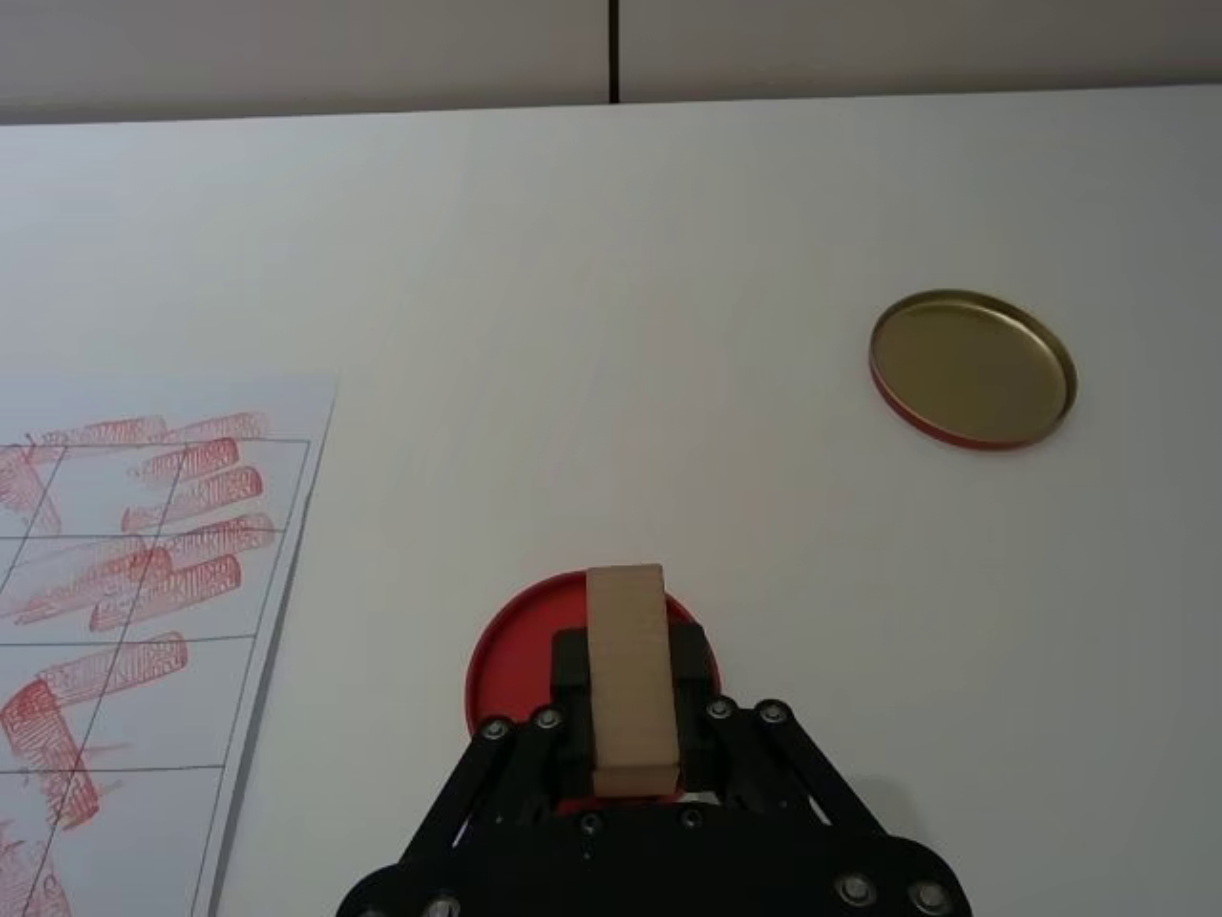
the gold round lid span across = 8.2 cm
the gold round lid/the stamp closer to camera = the stamp
